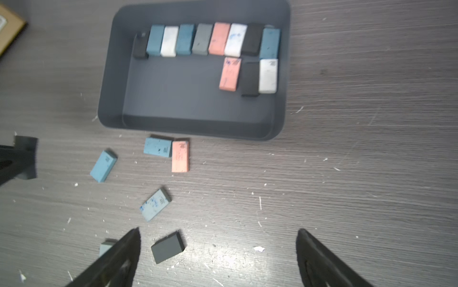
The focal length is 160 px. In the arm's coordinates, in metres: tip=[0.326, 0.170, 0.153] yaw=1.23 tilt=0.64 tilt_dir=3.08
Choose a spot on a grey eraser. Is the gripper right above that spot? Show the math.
Grey eraser: pixel (167, 247)
Where the gripper would land: (242, 197)
Error right in the image ~ -0.107 m
Error up in the image ~ -0.066 m
Image right, in the arm's axes = (cos(yaw), sin(yaw)) = (cos(1.23), sin(1.23)) = (0.334, 0.942)
Image up, in the arm's axes = (-sin(yaw), cos(yaw)) = (-0.942, 0.334)
Move = error right * image right + error up * image up = -0.107 * (0.334, 0.942) + (-0.066) * (-0.942, 0.334) = (0.026, -0.123) m
Target = tip + move = (0.326, 0.170) + (0.026, -0.123) = (0.352, 0.047) m
Length of the move = sqrt(0.026**2 + (-0.123)**2) = 0.126 m
Lined up (within 0.02 m)? 0.126 >= 0.02, so no
